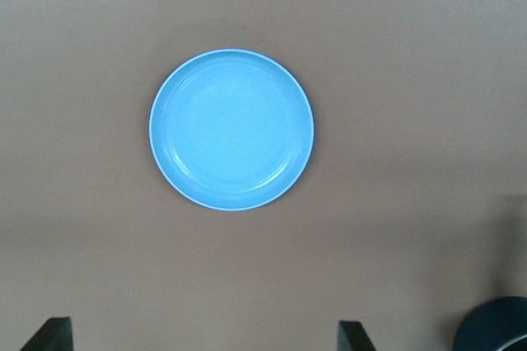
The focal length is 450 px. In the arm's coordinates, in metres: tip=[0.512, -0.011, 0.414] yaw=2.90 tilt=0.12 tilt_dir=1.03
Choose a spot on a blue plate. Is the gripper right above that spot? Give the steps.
Blue plate: at (232, 120)
Where the gripper would land: (238, 139)
Gap right in the image ≈ -0.008 m
Gap up in the image ≈ 0.025 m
Image right, in the arm's axes = (cos(yaw), sin(yaw)) = (cos(2.90), sin(2.90)) = (-0.971, 0.239)
Image up, in the arm's axes = (-sin(yaw), cos(yaw)) = (-0.239, -0.971)
Move = gap right × image right + gap up × image up = -0.008 × (-0.971, 0.239) + 0.025 × (-0.239, -0.971) = (0.002, -0.026) m
Goal = tip + move = (0.512, -0.011) + (0.002, -0.026) = (0.514, -0.037) m
Length of the move = √(0.002² + (-0.026)²) = 0.026 m
Lined up (within 0.02 m)? 0.026 ≥ 0.02, so no
